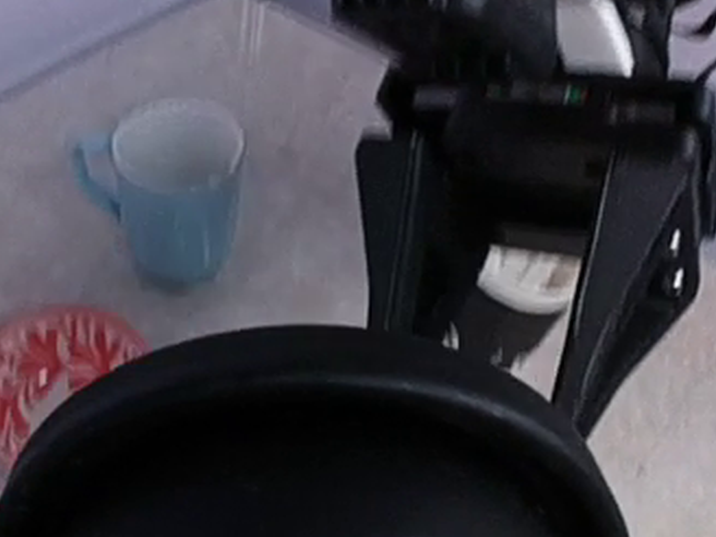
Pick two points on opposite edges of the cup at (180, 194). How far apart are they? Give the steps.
Actual size ≈ 12.2 cm
Opposite edges: (135, 110), (220, 268)
Size in the image = sqrt((220 - 135)^2 + (268 - 110)^2) = 179 px
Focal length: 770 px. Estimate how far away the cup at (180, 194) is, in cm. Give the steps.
Depth = focal length * actual size / size in the image = 770 * 12.2 / 179 = 52.5 cm
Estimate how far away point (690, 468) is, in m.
0.486
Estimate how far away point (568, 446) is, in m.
0.082
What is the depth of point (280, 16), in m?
0.783
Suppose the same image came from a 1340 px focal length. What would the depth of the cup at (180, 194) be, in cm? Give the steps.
Depth = focal length * actual size / size in the image = 1340 * 12.2 / 179 = 91.3 cm
